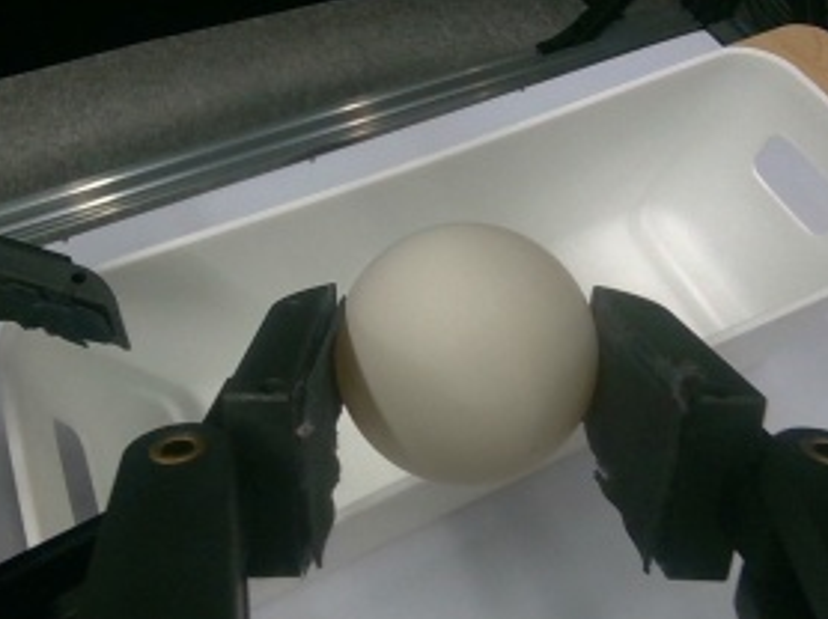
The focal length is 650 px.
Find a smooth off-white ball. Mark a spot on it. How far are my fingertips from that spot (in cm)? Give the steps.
Where the fingertips would meet: pixel (448, 355), depth ≈ 11.2 cm
Smooth off-white ball: pixel (466, 337), depth ≈ 8.9 cm
Ahead = object depth - fingertip depth = 8.9 - 11.2 = -2.3 cm
Right of the fingertips ≈ 0.1 cm
Down from the fingertips ≈ -0.4 cm
Straight-line distance = √(ahead² + right² + down²) = √((-2.3)² + 0.1² + (-0.4)²) = 2.3 cm
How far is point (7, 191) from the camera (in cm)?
111.8
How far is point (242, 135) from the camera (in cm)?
118.1
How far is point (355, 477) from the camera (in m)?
0.252
